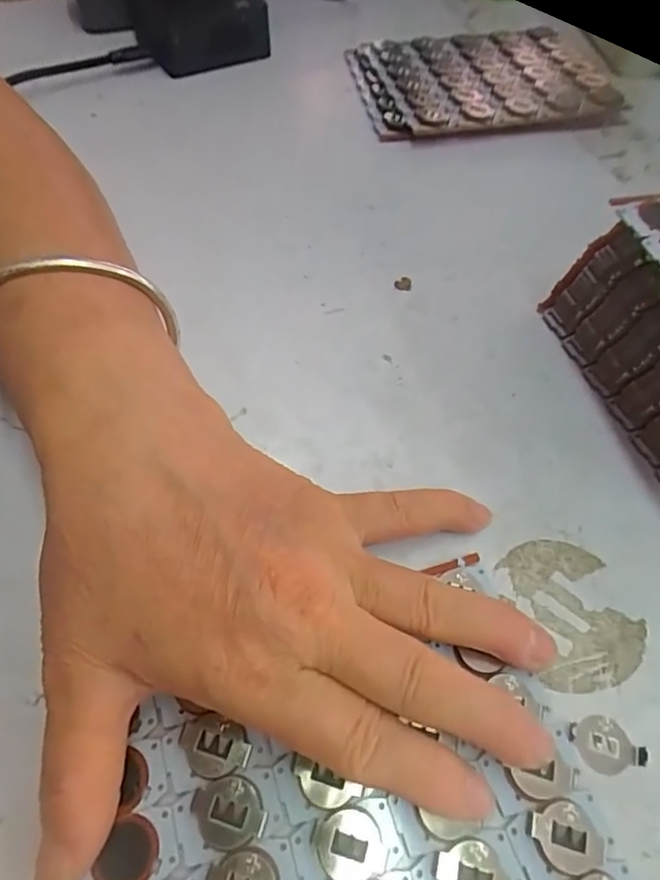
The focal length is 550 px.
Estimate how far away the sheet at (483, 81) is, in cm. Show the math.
Opposite edges: (358, 92), (604, 70)
Real size ~ 16.9 cm
Size in pixels = sqrt((604 - 358)**2 + (92 - 70)**2) = 247 px
Depth = focal length * real size / size in pixels = 550 * 16.9 / 247 = 37.6 cm
